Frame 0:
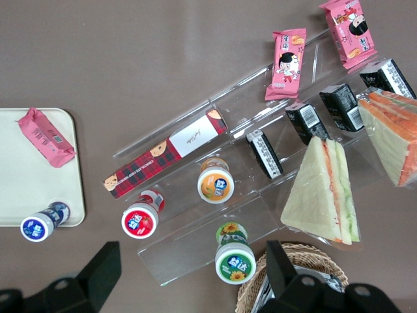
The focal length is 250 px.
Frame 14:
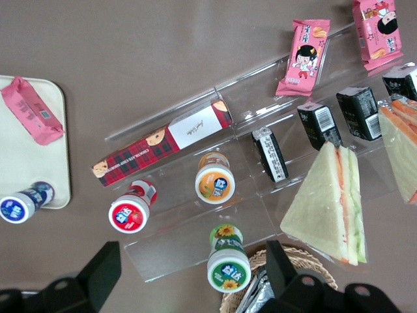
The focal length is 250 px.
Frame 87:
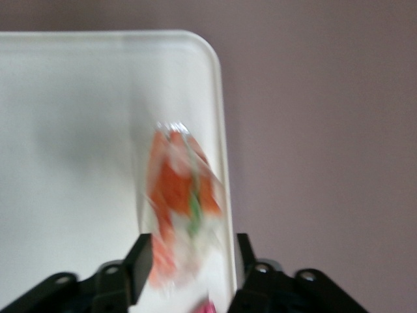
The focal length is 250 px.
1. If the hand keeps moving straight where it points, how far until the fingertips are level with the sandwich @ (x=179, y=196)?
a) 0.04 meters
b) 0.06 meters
a
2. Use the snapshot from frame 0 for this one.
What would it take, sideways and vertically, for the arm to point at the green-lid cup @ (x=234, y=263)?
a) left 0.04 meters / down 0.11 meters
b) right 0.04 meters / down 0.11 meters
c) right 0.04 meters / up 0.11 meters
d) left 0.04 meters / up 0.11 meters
b
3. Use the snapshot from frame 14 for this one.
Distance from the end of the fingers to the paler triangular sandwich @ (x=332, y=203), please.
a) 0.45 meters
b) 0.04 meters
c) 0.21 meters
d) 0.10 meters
c
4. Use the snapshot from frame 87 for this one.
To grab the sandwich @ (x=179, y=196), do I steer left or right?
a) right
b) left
b
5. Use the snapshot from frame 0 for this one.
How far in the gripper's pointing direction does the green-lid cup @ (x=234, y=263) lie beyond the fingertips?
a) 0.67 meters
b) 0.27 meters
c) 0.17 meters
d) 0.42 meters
c
